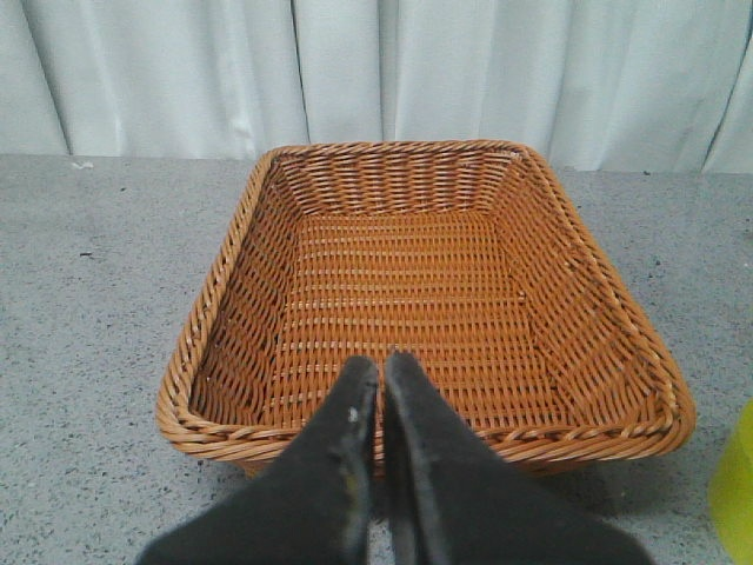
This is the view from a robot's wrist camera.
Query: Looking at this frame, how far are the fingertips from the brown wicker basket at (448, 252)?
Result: My estimate: 0.359 m.
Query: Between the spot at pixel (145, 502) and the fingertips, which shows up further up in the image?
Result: In the image, the fingertips appear further up.
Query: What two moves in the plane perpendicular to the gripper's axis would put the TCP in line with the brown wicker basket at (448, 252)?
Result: It's 0.063 m to the right and 0.087 m down.
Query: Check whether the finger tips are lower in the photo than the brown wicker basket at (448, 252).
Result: Yes.
